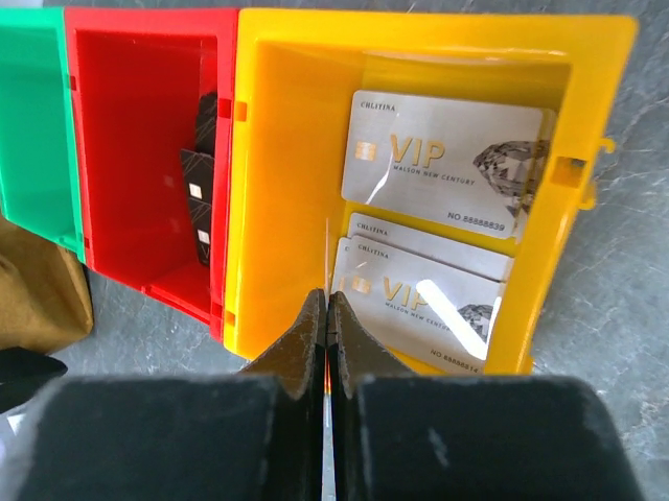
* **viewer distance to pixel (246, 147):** 15.5 centimeters.
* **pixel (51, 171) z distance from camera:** 31.7 centimeters.
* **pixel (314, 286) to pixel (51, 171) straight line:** 24.4 centimeters.
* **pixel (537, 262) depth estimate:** 11.0 centimeters.
